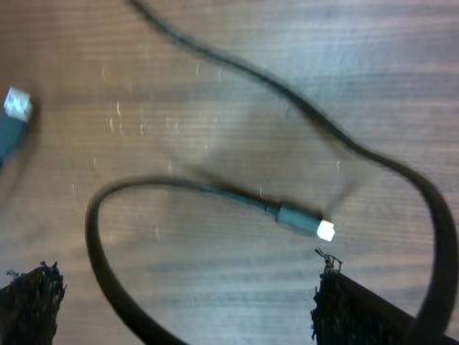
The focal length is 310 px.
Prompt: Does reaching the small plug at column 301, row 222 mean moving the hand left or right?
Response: Right

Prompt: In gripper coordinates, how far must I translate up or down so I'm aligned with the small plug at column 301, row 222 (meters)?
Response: Down: 0.026 meters

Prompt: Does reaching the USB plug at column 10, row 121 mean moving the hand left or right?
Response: Left

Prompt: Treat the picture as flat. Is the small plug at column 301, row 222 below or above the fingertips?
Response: Above

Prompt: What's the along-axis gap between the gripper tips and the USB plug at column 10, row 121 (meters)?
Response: Approximately 0.125 meters

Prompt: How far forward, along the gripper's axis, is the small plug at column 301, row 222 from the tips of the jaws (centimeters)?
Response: Approximately 7.3 centimeters

